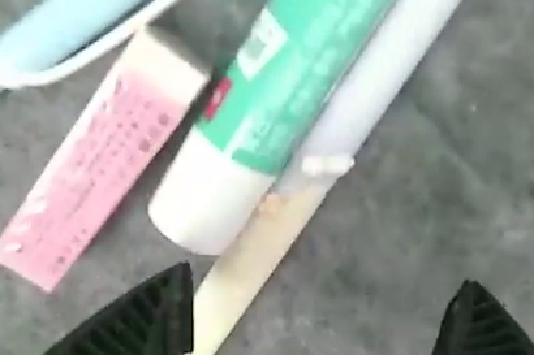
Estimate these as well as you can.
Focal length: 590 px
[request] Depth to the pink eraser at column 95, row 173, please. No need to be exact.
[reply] 12 centimeters
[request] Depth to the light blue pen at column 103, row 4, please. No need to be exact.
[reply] 12 centimeters
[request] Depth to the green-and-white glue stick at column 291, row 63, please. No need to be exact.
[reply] 11 centimeters
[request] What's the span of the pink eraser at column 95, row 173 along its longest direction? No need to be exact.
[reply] 6 centimeters
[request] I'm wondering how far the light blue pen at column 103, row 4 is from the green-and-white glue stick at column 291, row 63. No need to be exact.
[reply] 4 centimeters
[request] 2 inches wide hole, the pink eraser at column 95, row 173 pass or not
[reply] yes
